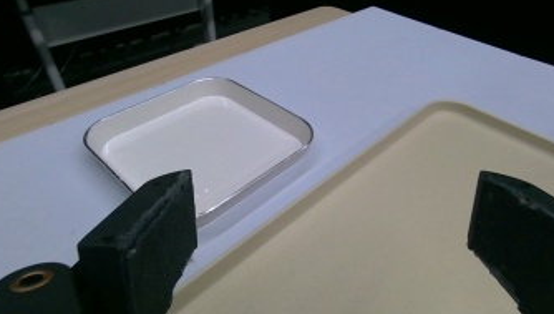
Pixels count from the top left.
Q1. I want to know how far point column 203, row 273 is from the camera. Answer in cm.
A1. Approximately 21.5 centimeters

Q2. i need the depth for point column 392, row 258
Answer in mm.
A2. Approximately 235 millimeters

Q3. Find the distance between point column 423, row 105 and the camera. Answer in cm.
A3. Approximately 35.2 centimeters

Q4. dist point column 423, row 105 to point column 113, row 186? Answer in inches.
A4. Approximately 11.5 inches

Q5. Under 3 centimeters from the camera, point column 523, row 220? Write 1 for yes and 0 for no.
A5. 0

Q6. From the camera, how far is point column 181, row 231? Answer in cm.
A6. Approximately 8.6 centimeters

